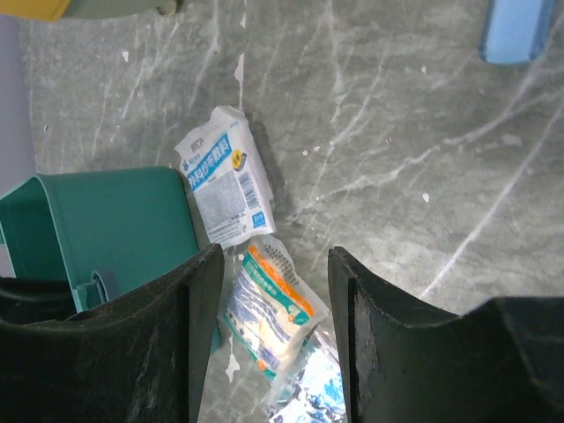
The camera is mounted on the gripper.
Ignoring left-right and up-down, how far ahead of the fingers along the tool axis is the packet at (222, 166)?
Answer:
0.129 metres
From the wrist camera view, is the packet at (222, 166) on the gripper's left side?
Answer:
Yep
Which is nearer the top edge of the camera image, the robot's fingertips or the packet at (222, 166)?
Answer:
The packet at (222, 166)
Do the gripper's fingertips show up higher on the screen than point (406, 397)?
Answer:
Yep
